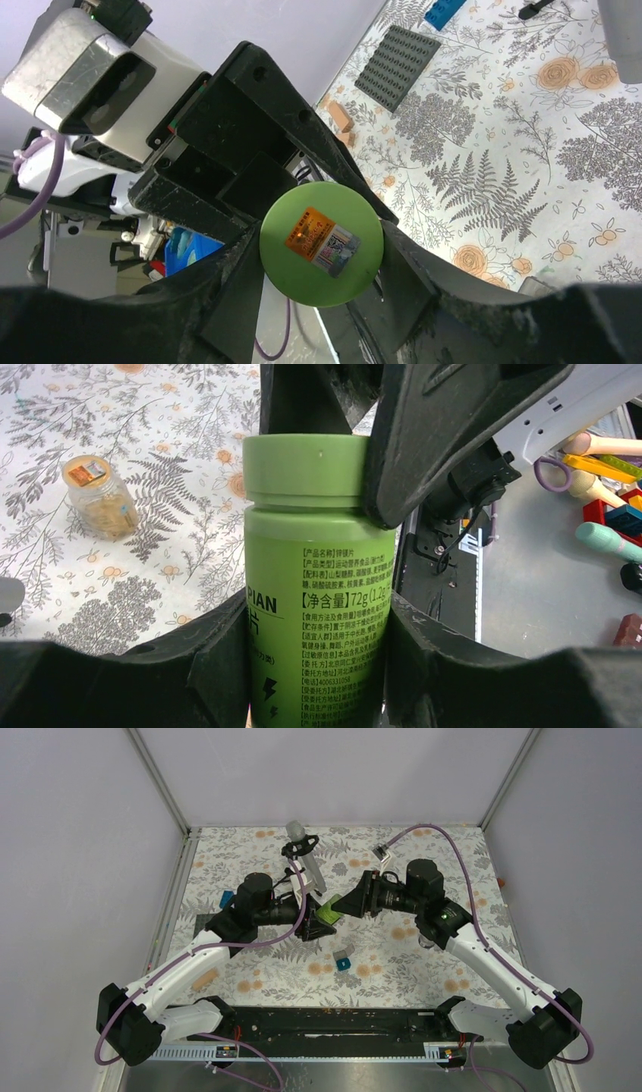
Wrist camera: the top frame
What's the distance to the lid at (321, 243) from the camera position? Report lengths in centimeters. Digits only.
12.5
